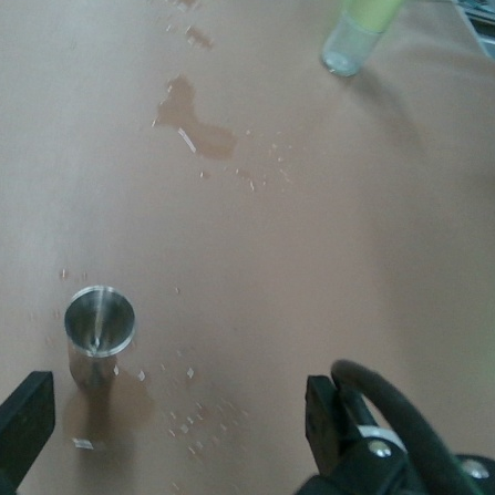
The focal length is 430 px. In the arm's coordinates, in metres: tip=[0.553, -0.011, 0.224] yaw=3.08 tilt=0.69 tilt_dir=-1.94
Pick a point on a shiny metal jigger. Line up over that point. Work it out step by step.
Shiny metal jigger: at (99, 318)
Where the gripper would land: (129, 454)
Gap right in the image ~ -0.036 m
Gap up in the image ~ 0.076 m
Image right, in the arm's axes = (cos(yaw), sin(yaw)) = (cos(3.08), sin(3.08)) = (-0.998, 0.062)
Image up, in the arm's axes = (-sin(yaw), cos(yaw)) = (-0.062, -0.998)
Move = gap right * image right + gap up * image up = -0.036 * (-0.998, 0.062) + 0.076 * (-0.062, -0.998) = (0.031, -0.078) m
Goal = tip + move = (0.553, -0.011) + (0.031, -0.078) = (0.584, -0.089) m
Distance to move = sqrt(0.031**2 + (-0.078)**2) = 0.084 m
Already lined up (within 0.02 m)? 0.084 >= 0.02, so no
